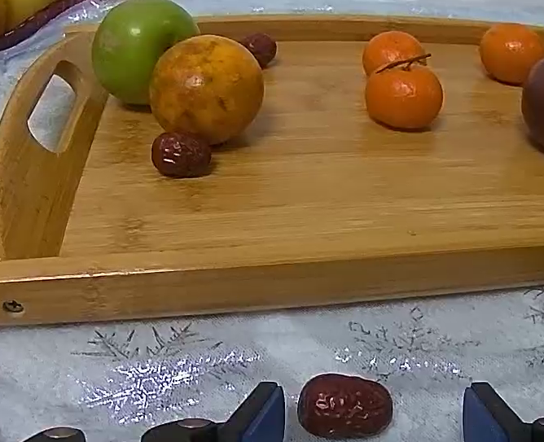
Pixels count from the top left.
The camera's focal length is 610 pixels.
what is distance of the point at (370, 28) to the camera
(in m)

0.403 meters

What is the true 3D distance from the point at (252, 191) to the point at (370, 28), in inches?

7.9 inches

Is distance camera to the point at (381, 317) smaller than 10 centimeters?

no

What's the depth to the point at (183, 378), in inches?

7.6 inches

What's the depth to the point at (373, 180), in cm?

26.6 centimeters

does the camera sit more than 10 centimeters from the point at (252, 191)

yes

